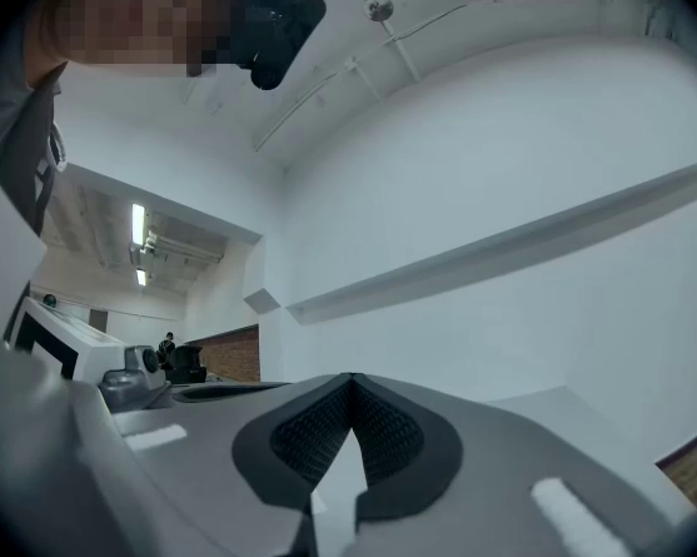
Seen from the camera, which is farther off, the surface at (325, 321) or the surface at (382, 329)?
A. the surface at (325, 321) B. the surface at (382, 329)
Answer: A
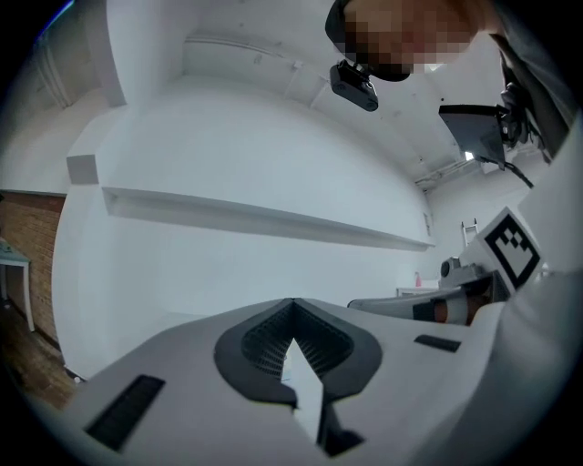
Seen from the camera, which is farther off, the surface at (310, 283) or the surface at (233, 267)?
A. the surface at (233, 267) B. the surface at (310, 283)
Answer: B
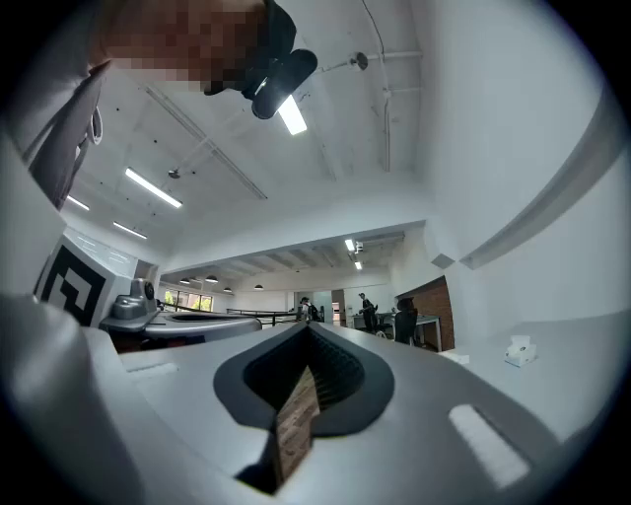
Seen from the camera, which is farther off, the surface at (366, 228) or the surface at (238, 258)?
A. the surface at (366, 228) B. the surface at (238, 258)
Answer: B
